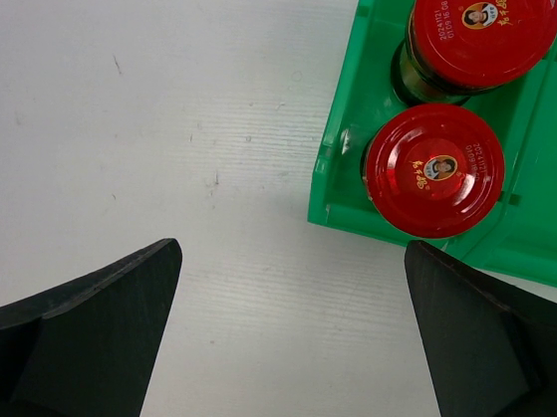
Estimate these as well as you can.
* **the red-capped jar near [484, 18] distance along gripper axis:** 97 millimeters
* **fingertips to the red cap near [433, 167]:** 83 millimeters
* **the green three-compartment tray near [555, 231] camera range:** 311 millimeters
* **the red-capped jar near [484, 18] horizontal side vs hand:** Right
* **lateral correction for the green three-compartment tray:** Right: 206 millimeters
